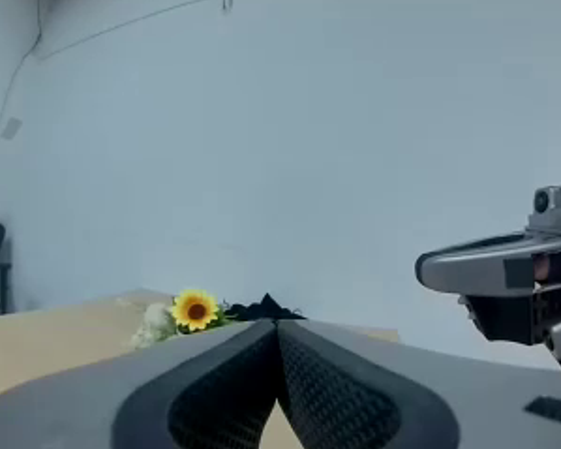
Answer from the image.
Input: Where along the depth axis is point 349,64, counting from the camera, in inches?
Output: Around 35.4 inches
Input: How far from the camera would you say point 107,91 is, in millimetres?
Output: Around 1209 millimetres
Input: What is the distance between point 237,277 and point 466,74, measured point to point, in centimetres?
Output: Around 108.2 centimetres
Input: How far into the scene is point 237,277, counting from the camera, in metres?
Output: Around 1.028 metres
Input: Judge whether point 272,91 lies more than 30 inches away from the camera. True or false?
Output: True
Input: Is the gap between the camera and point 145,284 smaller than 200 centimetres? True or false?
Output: True
